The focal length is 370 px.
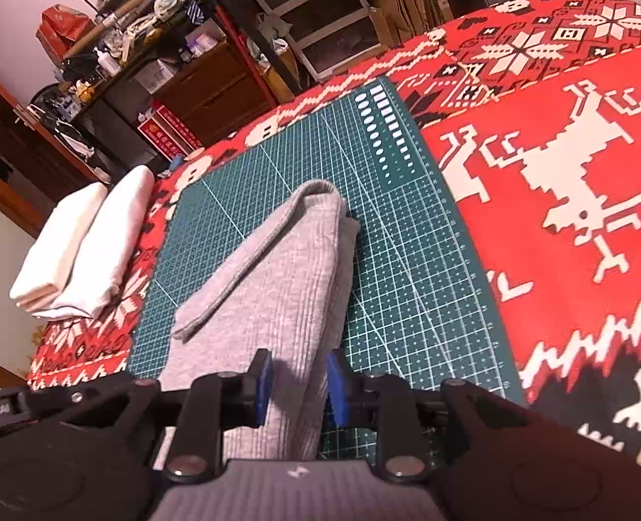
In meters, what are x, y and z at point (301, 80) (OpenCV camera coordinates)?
(-0.079, -0.858, 1.618)

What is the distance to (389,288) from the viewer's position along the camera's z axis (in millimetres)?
204

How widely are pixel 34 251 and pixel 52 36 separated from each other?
183.2 centimetres

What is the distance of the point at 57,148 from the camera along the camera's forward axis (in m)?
1.59

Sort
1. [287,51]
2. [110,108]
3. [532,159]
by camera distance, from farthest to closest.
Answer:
[110,108] → [287,51] → [532,159]

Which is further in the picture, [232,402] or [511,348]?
[511,348]

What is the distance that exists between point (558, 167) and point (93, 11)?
2.33 meters

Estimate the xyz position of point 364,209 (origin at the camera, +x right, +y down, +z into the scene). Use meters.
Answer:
(0.031, -0.035, 0.254)

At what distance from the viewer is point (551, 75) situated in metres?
0.23

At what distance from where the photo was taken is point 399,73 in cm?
36.0

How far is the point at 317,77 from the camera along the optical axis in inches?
68.21

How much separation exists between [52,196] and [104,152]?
2.935 ft

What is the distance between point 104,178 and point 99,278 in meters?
1.78

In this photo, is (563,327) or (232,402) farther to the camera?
(563,327)

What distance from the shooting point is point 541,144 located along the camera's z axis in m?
0.20

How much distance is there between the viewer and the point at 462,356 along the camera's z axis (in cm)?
15.9

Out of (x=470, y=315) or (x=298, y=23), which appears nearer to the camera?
(x=470, y=315)

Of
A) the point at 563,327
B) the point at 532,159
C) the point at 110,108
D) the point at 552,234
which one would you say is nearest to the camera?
the point at 563,327

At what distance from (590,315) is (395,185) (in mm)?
158

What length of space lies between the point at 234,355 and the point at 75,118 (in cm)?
218.8

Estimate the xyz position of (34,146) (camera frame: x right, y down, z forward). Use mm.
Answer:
(-1983, -817, 1925)

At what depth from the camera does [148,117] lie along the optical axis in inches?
71.05

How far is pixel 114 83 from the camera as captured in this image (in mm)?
1581
